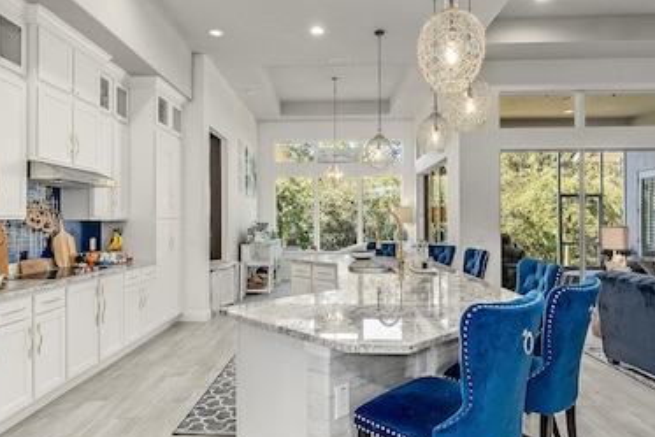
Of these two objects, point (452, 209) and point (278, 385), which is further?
point (452, 209)

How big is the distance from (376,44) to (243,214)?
4091mm

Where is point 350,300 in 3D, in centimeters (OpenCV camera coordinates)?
(12, 43, 250)

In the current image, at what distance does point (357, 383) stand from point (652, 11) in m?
6.53

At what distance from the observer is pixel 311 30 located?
18.5 feet

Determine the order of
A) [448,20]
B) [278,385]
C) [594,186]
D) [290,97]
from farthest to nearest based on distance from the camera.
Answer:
[290,97]
[594,186]
[448,20]
[278,385]

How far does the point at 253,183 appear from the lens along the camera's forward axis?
9.81 meters

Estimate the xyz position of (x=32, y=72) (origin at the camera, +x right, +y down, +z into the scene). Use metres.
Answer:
(-2.16, -1.06, 3.45)

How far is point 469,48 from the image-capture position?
2.62 m

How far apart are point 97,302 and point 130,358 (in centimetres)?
92

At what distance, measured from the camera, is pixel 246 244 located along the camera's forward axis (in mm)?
8650

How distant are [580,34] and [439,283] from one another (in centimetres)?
476

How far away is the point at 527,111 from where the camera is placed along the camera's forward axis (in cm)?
687

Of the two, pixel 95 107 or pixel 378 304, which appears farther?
pixel 95 107

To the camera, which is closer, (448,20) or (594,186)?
(448,20)

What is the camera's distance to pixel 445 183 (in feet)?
25.8

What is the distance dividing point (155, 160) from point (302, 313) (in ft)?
11.9

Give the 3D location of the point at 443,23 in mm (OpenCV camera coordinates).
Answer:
(621, -1049, 2594)

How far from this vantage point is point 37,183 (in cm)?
391

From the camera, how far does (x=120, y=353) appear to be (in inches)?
172

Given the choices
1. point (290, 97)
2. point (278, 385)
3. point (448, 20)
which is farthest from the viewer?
point (290, 97)

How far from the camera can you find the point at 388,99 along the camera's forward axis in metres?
9.65

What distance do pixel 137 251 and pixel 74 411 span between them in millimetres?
2047
